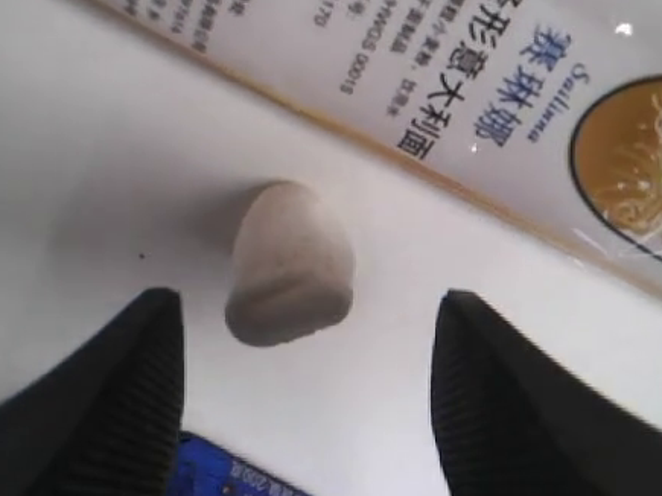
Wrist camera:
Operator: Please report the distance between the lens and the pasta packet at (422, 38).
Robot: 11.4 centimeters
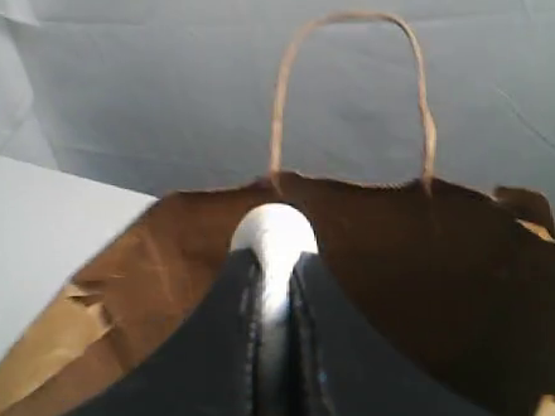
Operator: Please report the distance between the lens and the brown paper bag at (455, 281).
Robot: 30.3 centimeters
